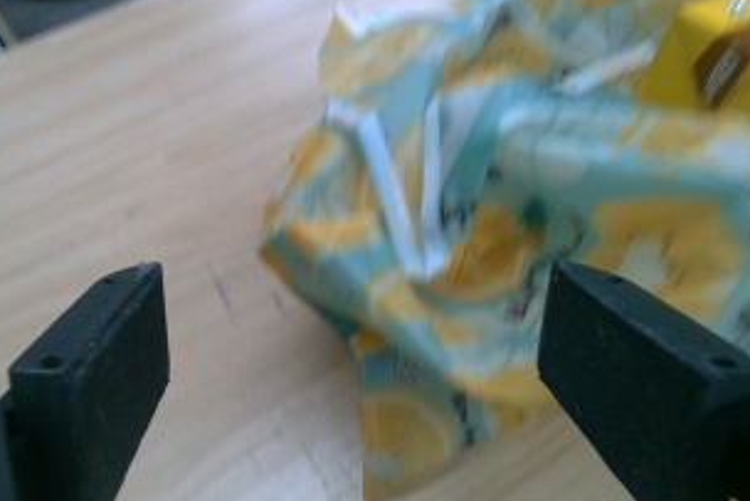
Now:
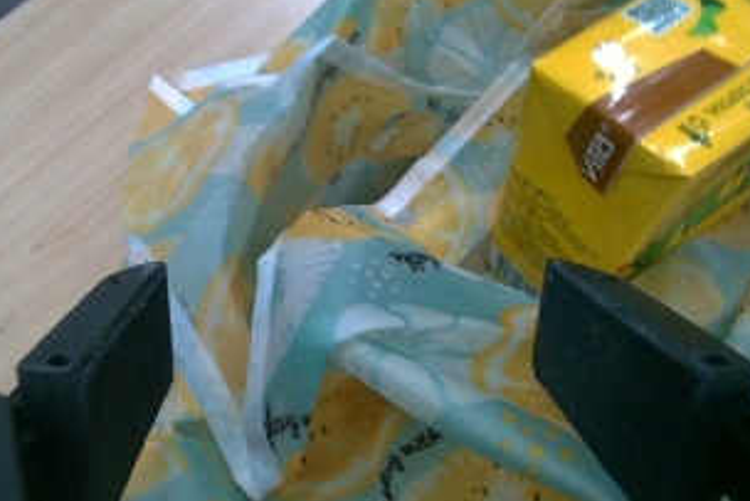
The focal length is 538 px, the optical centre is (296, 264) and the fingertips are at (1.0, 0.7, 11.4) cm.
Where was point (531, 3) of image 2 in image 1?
[663, 10]
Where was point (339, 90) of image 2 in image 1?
[500, 36]
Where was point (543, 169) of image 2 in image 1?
[665, 101]
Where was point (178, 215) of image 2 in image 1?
[383, 84]
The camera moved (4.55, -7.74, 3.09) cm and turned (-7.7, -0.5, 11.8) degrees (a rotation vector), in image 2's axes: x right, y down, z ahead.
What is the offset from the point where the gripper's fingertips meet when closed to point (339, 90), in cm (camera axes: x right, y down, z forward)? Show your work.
Same point in image 1: (500, 36)
Lens distortion: small
Corrected for the turn = (500, 36) rotated by (7.7, 0.5, -11.8) degrees = (458, -97)
Disparity in y = -97 − 90 = -187 px
Pixels from centre = -97 − 264 = -361 px
Depth = (focal length × move down − pixels from centre × move ahead) ÷ disparity = (538 × (-7.74) − (-361) × 3.09) ÷ (-187) = (-4164.12 − (-1115.49)) ÷ (-187) = -3048.63 ÷ (-187) = 16.3 cm
Right of the camera = (x − centre x) × depth ÷ focal length = (339 − 296) × 16.3 ÷ 538 = 1.3 cm
Down from the camera = (y − centre y) × depth ÷ focal length = (90 − 264) × 16.3 ÷ 538 = -5.3 cm
From the fingertips = (right, down, depth) − fingertips = (1.3, -5.3, 16.3) − (1.0, 0.7, 11.4) = (0.3, -6.0, 4.9) cm
Is that point where the fingertips would close? no
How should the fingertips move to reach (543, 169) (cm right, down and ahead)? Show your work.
Same point in image 1: (665, 101)
Lens distortion: small
Corrected for the turn = (665, 101) rotated by (7.7, 0.5, -11.8) degrees = (644, -62)
Disparity in y = -62 − 169 = -231 px
Pixels from centre = -62 − 264 = -326 px
Depth = (focal length × move down − pixels from centre × move ahead) ÷ disparity = (538 × (-7.74) − (-326) × 3.09) ÷ (-231) = (-4164.12 − (-1007.34)) ÷ (-231) = -3156.78 ÷ (-231) = 13.7 cm
Right of the camera = (x − centre x) × depth ÷ focal length = (543 − 296) × 13.7 ÷ 538 = 6.3 cm
Down from the camera = (y − centre y) × depth ÷ focal length = (169 − 264) × 13.7 ÷ 538 = -2.4 cm
From the fingertips = (right, down, depth) − fingertips = (6.3, -2.4, 13.7) − (1.0, 0.7, 11.4) = (5.3, -3.1, 2.3) cm
Is that point where the fingertips would close? no
